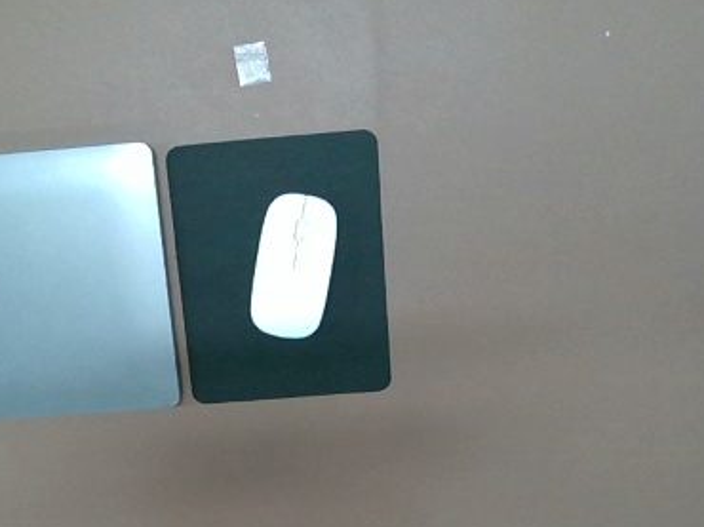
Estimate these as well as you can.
(1) How far off is the surface at (21, 80) from whoever took this picture? (Unit: millimeters) Format: JSON
Solution: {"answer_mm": 553}
(2) If I'm looking through this camera, how far away is the surface at (286, 14)? (Unit: millimeters) Format: JSON
Solution: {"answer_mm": 563}
(3) How far from the camera would you say the surface at (284, 337) is? (Unit: millimeters) Format: JSON
Solution: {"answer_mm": 590}
(4) What is the true 3D distance from the surface at (655, 341) to the surface at (21, 80)? (Unit: millimeters) Format: JSON
Solution: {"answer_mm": 538}
